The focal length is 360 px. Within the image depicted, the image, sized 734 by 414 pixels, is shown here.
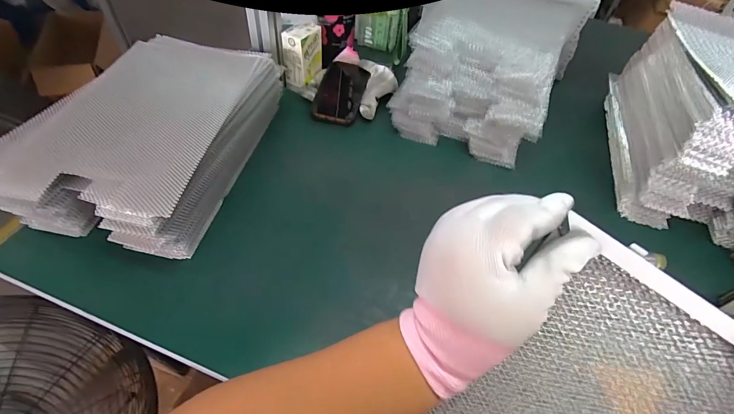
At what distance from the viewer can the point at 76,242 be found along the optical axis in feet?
1.511

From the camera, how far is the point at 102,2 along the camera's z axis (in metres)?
1.564

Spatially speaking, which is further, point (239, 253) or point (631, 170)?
point (631, 170)

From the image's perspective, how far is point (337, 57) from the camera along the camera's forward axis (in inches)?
28.56

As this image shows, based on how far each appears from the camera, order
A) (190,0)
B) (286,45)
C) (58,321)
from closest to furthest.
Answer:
(286,45)
(58,321)
(190,0)

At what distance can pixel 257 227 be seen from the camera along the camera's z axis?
0.500 metres

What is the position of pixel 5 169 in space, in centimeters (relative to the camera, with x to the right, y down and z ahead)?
(-43.4, -4.4, 43.8)

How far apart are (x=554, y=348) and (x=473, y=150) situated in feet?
1.338

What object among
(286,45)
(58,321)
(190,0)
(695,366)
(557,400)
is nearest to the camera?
(695,366)

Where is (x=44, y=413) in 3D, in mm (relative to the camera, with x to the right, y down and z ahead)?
(-539, 345, 605)

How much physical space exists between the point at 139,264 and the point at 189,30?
6.195 feet

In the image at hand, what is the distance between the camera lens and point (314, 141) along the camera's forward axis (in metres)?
0.605

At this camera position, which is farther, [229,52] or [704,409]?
[229,52]

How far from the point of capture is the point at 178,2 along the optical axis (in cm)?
183.3

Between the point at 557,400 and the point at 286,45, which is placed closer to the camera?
the point at 557,400

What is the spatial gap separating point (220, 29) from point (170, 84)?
5.692 ft

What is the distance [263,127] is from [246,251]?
22.8 cm

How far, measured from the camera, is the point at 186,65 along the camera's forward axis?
0.590m

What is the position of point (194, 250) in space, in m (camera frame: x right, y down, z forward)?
(-0.220, 0.056, 0.464)

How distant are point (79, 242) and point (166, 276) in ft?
0.429

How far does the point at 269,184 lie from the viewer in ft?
1.770

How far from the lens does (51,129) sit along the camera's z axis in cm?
48.2

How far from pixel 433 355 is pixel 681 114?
20.39 inches
